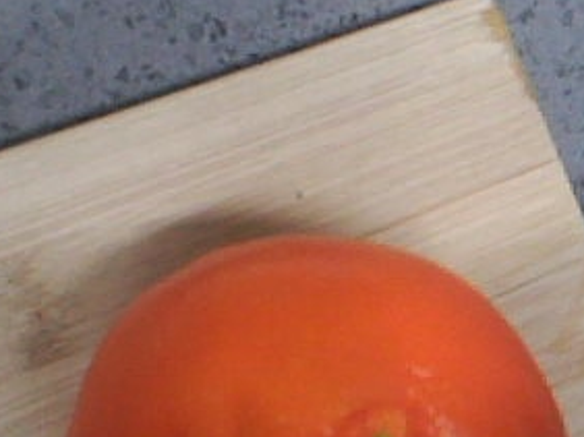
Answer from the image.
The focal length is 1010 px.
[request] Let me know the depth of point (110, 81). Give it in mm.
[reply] It's roughly 188 mm from the lens.
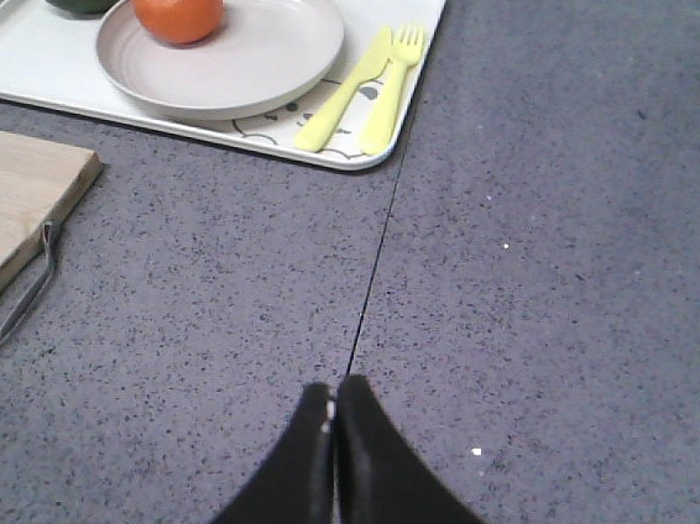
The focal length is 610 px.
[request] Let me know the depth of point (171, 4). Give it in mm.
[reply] It's roughly 473 mm from the lens.
